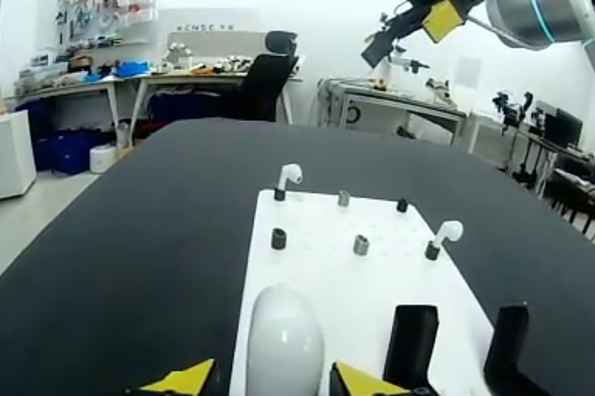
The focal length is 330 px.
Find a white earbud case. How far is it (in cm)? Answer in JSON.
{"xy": [284, 353], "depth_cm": 8.4}
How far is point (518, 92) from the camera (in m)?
2.580
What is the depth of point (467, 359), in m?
0.153
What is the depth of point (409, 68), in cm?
227.2
